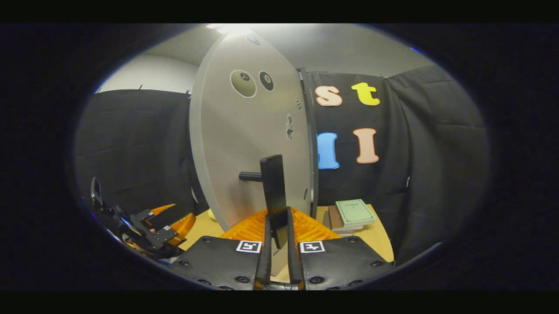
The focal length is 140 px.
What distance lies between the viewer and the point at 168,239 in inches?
8.34

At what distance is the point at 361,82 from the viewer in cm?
75.3

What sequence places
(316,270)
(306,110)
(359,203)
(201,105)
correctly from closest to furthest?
(316,270) → (201,105) → (306,110) → (359,203)

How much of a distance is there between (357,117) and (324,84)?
364 mm

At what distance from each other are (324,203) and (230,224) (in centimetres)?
99.8

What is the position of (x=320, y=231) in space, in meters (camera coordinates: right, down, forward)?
(0.033, 0.052, 0.096)

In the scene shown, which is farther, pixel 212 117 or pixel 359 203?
pixel 359 203

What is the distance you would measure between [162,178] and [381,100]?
5.791 feet

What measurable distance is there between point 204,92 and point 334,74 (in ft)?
3.781

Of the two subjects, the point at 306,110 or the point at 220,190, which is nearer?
the point at 220,190

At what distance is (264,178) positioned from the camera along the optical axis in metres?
0.112

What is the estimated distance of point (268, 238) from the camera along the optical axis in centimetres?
9.0

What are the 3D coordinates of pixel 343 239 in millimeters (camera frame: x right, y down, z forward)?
(44, 51, 77)

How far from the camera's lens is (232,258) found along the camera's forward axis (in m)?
0.062

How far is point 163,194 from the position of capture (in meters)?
0.839

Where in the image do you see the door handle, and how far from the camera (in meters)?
(274, 196), 0.120 meters

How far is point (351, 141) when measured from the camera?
868mm

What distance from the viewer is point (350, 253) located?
0.061m
